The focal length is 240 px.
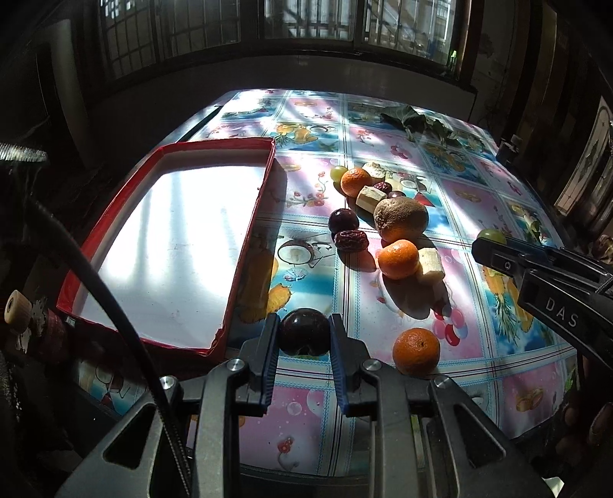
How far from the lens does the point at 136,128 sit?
1198 millimetres

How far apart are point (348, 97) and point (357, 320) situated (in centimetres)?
56.7

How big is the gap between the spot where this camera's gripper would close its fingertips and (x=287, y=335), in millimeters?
22

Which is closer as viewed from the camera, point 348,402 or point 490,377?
point 348,402

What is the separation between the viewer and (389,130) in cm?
42.0

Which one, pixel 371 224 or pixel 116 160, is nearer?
pixel 371 224

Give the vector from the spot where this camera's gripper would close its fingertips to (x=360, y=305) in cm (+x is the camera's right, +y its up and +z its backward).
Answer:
(4.7, -0.3, -6.0)

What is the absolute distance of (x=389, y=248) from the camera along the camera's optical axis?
0.629 ft

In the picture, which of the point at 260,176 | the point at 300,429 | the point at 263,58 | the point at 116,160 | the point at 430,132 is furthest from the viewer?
the point at 116,160

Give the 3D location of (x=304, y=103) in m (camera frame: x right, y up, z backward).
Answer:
(0.001, 0.377, -0.482)

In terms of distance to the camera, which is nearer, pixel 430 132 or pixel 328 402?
pixel 328 402

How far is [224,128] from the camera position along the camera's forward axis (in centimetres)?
40.7

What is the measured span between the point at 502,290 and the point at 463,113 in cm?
150.4

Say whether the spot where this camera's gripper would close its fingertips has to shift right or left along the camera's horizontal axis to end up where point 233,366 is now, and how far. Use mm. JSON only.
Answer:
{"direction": "left", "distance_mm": 24}

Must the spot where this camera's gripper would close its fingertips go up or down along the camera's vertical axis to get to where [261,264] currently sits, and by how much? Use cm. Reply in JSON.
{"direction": "up", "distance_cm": 3.0}

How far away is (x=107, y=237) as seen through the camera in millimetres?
221

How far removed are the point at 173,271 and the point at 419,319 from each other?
0.747ft

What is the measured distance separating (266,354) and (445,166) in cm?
42.6

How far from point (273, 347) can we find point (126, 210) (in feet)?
0.981

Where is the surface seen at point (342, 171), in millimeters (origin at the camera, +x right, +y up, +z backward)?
(48, 107, -274)

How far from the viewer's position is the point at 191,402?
0.198 ft

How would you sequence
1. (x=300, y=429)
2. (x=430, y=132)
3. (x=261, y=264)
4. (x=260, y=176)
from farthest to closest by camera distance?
(x=430, y=132), (x=260, y=176), (x=261, y=264), (x=300, y=429)

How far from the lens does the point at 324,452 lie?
4.64 inches

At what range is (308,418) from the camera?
0.440 feet

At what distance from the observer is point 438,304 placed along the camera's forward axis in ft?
0.623

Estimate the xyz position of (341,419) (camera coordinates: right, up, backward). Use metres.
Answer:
(0.026, -0.109, -0.133)

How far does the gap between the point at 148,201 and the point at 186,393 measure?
0.295 meters
